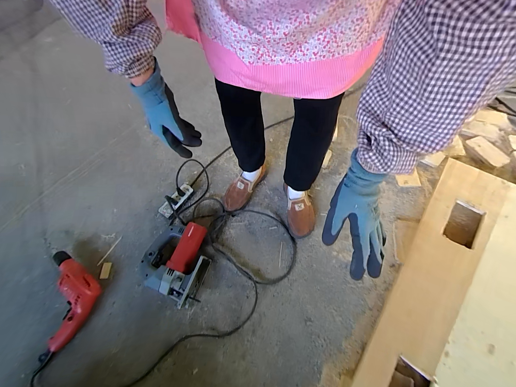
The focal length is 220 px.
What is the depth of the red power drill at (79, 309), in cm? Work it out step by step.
Endpoints: (60, 250), (55, 352)
Actual span ≈ 31.5 cm
Span in pixels = √((60 - 55)² + (352 - 250)²) = 102 px
Depth = focal length × actual span / span in pixels = 220 × 31.5 / 102 = 67.9 cm
